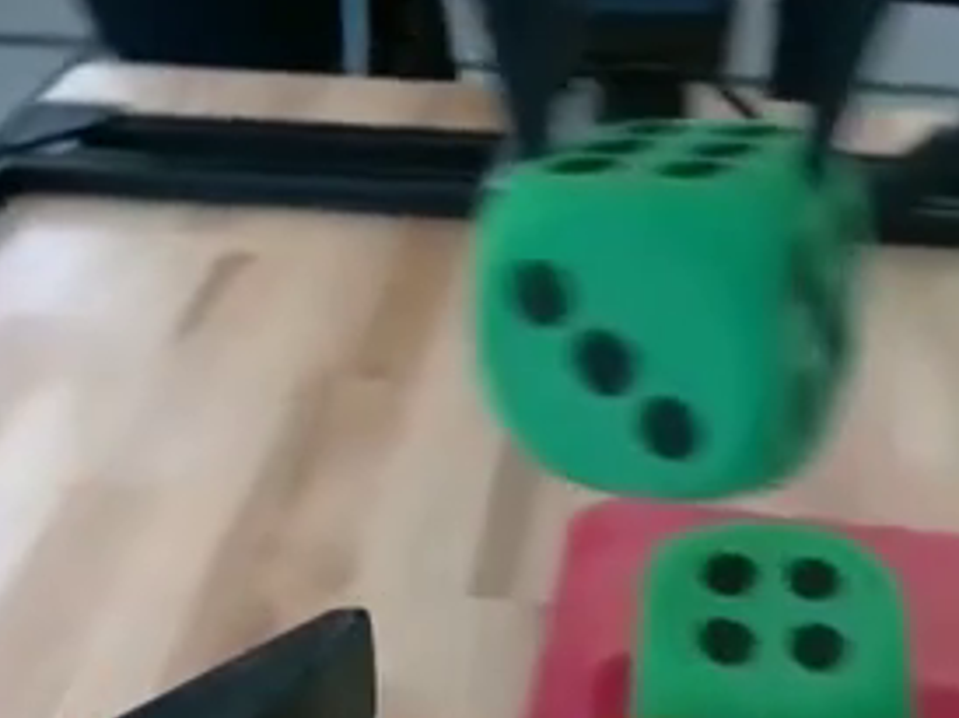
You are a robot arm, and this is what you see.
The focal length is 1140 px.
Can I get the width of the green die at (666, 236)? Answer in a sentence.
=> The green die at (666, 236) is approximately 3.6 inches in width.
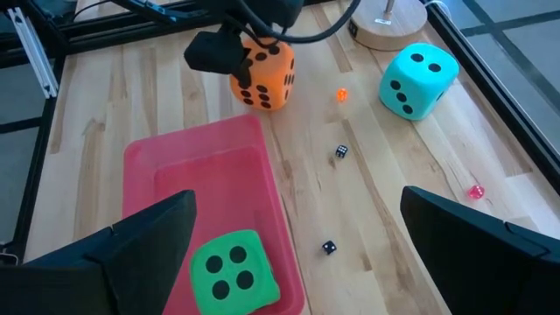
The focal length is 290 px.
Can I get the width of the teal die at (423, 70)? Answer in a sentence.
=> The teal die at (423, 70) is approximately 3.3 inches in width.
